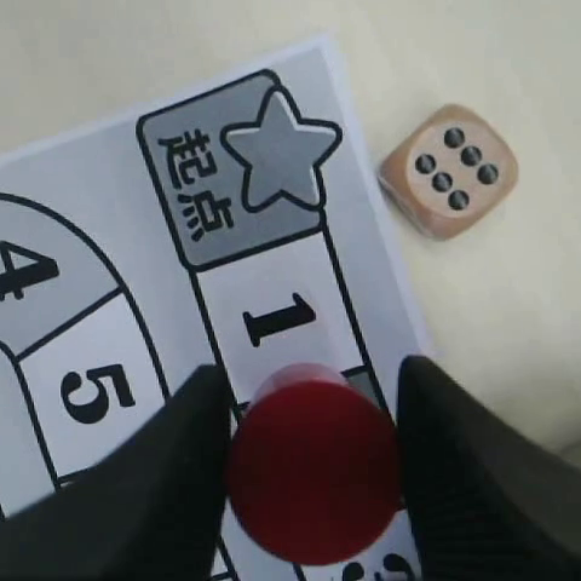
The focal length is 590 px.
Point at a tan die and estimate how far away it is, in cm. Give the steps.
Position in the image: (448, 171)
Edge pixels: (414, 131), (485, 213)
Apparent span = √((485 − 414)² + (213 − 131)²) = 108 px
Real span ≈ 2.9 cm
Distance from the camera = focal length × real span / apparent span = 590 × 2.9 / 108 = 15.8 cm
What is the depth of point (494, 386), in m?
0.190
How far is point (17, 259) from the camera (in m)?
0.202
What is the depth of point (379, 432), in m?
0.114
